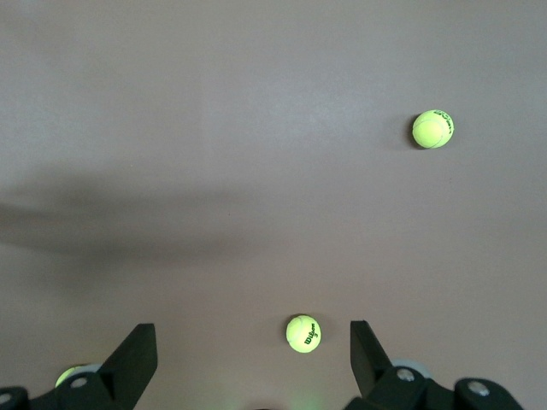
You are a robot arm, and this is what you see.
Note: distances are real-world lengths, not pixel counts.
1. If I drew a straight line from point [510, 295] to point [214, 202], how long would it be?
63.7 cm.
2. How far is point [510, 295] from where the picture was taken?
68.1 cm.
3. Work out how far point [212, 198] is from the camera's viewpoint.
61.9 cm.
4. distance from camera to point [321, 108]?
59.6 cm.
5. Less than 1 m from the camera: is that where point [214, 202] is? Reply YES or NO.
YES.
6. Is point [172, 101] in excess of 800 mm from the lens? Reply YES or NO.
NO.
